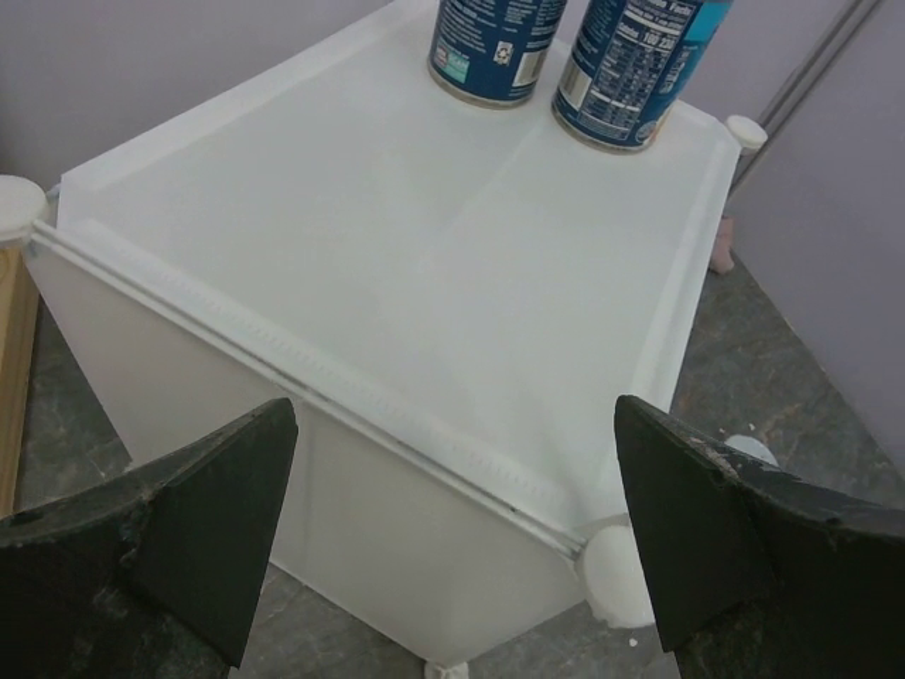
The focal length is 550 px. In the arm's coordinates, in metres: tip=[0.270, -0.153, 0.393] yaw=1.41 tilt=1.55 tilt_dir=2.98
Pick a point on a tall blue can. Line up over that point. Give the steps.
Tall blue can: pixel (639, 48)
Where the gripper would land: (340, 651)
Gap right in the picture: about 0.117 m
Gap up in the picture: about 0.273 m
Picture right, in the arm's axes = (cos(yaw), sin(yaw)) = (cos(1.41), sin(1.41)) = (0.160, 0.987)
Picture up, in the arm's axes = (-sin(yaw), cos(yaw)) = (-0.987, 0.160)
Move = gap right * picture right + gap up * picture up = 0.117 * (0.160, 0.987) + 0.273 * (-0.987, 0.160) = (-0.251, 0.159) m
Goal = tip + move = (0.270, -0.153) + (-0.251, 0.159) = (0.019, 0.006) m
Distance to move = sqrt((-0.251)^2 + 0.159^2) = 0.297 m
Already lined up (within 0.02 m)? 0.297 >= 0.02, so no
